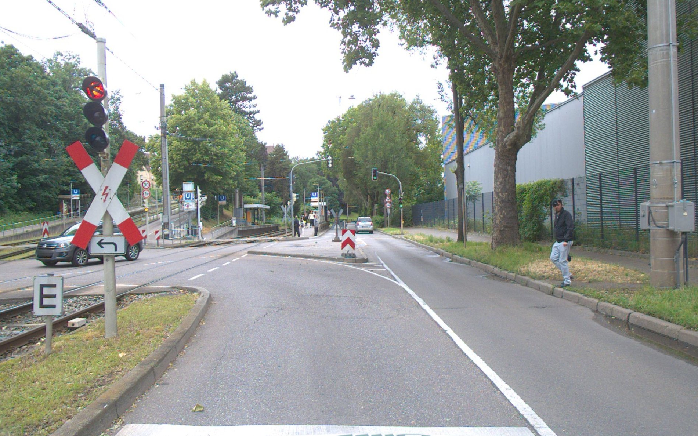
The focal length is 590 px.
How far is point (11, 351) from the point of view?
767cm

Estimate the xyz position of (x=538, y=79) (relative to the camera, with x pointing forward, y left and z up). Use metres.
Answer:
(20.16, -6.48, 4.52)

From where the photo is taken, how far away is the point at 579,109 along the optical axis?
30774 mm

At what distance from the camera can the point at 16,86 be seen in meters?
64.9

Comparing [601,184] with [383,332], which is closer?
[383,332]

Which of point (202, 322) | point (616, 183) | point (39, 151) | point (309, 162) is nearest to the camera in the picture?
point (202, 322)

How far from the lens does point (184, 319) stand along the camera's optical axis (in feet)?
27.3

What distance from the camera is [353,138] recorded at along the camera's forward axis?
75979mm

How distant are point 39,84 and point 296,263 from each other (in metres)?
58.2

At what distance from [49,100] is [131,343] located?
69.6 metres

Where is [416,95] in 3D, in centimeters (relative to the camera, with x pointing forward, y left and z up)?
(7686, -874, 1512)

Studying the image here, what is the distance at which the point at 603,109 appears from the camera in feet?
88.2

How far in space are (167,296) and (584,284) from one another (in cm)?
861

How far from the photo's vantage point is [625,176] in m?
19.0

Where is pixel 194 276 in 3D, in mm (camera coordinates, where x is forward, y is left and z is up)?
(16005, 4160, -1500)

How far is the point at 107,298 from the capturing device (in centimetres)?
1237

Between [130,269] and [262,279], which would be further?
[130,269]

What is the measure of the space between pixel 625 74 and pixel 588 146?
14.4 meters

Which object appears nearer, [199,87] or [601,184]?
[601,184]

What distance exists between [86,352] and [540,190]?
23.3 metres

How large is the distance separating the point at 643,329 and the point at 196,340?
6.57m

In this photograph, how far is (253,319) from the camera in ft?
29.5

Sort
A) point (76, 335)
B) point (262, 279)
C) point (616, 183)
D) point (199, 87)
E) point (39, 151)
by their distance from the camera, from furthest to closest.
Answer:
point (39, 151)
point (199, 87)
point (616, 183)
point (262, 279)
point (76, 335)
